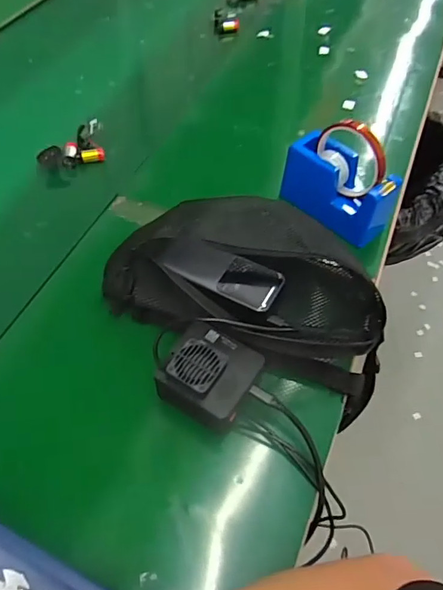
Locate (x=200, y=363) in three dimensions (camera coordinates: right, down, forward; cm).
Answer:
(-1.8, 5.9, 38.7)

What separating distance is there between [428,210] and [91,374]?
700 millimetres

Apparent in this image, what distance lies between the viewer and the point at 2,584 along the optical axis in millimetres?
325

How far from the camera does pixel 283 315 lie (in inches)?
19.62

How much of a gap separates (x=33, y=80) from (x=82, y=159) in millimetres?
219

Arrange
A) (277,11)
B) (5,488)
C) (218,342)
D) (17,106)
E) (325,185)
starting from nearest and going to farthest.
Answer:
(218,342), (325,185), (5,488), (17,106), (277,11)

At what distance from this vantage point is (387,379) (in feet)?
4.54

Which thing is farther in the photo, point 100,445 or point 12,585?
point 100,445

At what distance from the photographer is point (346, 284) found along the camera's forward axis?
1.663 ft

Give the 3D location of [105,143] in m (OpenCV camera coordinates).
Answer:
(-0.164, -0.214, 0.651)

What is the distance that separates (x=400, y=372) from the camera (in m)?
1.36

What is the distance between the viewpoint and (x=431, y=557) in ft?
3.83

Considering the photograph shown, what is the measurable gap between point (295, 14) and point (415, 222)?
1.880ft

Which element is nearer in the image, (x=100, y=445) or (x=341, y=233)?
(x=341, y=233)

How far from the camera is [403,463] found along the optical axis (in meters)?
1.29

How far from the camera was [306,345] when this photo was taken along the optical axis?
1.342 ft

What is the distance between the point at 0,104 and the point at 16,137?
0.231 ft

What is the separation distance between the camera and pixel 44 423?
0.68 metres

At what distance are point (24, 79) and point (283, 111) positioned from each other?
0.66 meters

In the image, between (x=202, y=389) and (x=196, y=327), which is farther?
(x=196, y=327)

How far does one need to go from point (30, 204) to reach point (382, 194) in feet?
1.39

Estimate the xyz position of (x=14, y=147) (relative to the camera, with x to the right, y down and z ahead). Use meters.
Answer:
(-0.303, -0.214, 0.665)

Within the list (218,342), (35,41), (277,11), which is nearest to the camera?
(218,342)
